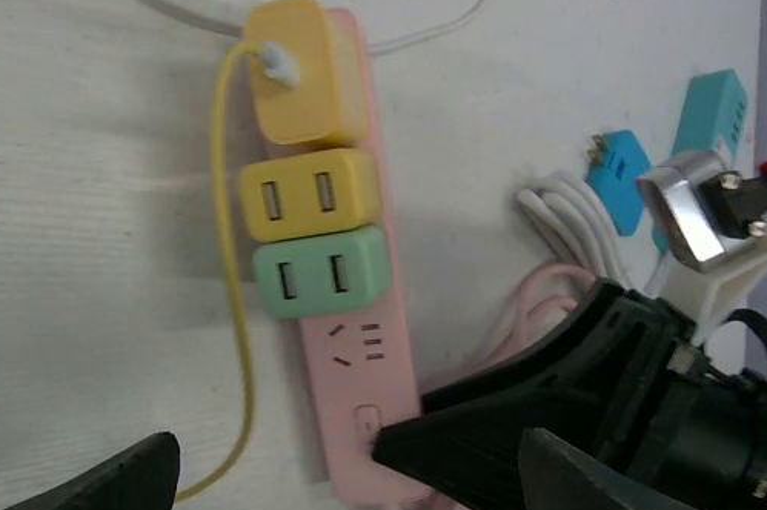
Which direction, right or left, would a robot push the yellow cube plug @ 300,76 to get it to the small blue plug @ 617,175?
Right.
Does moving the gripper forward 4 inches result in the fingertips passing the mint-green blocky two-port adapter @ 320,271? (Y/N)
Y.
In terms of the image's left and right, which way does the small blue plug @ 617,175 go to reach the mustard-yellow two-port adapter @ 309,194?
Left.
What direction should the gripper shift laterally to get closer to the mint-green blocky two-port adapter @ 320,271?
Left.
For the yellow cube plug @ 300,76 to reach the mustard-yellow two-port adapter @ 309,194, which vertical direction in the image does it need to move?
Down.
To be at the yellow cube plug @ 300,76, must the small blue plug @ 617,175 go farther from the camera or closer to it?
Closer.
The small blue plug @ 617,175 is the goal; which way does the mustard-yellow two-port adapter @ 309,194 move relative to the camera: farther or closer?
Farther.
